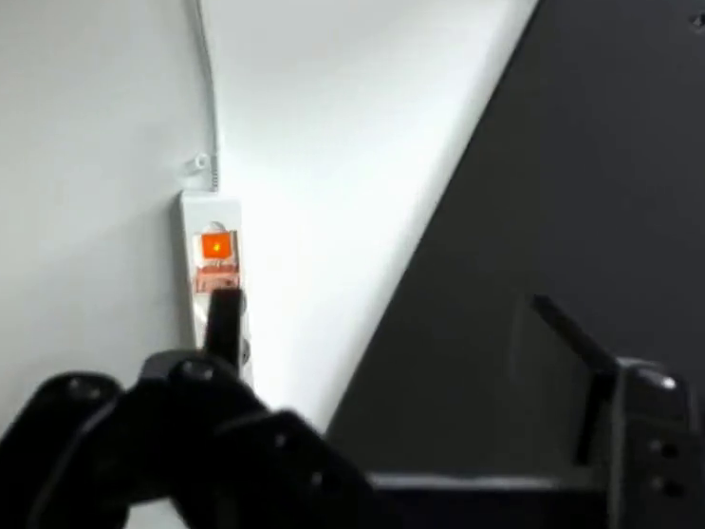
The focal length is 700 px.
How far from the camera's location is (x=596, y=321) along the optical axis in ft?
2.08

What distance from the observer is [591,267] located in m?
0.61

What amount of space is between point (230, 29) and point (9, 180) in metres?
0.21

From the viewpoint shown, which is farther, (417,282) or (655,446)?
(417,282)

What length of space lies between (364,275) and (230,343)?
0.45 metres

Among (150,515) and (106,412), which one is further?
(150,515)

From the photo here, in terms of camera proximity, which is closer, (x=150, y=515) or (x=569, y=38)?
(x=569, y=38)

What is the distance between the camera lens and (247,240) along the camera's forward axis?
0.56 m

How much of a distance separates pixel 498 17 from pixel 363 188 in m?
0.16

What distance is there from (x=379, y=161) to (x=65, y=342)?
0.984ft

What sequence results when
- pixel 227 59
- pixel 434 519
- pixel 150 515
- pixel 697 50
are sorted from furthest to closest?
pixel 150 515 → pixel 697 50 → pixel 227 59 → pixel 434 519

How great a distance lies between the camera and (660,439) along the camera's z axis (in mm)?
104

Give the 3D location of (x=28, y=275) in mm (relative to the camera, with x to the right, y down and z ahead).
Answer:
(-263, 10, 537)

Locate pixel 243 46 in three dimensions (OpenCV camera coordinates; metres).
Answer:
(-0.081, -0.161, 0.505)

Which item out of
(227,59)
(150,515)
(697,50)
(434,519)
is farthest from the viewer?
(150,515)

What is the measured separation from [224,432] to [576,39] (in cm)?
51.6

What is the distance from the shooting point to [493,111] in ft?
1.81

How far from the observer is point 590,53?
1.796 ft

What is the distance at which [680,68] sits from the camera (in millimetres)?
564

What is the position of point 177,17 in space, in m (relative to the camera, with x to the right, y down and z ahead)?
(-0.126, -0.179, 0.489)

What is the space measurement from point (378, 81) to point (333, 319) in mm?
200

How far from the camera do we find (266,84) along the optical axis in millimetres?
517

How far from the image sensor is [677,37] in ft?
1.82
